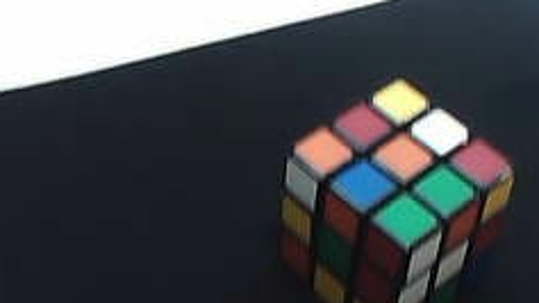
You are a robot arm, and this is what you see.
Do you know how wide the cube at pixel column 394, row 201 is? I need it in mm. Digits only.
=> 77
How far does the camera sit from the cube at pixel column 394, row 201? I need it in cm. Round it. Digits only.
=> 34
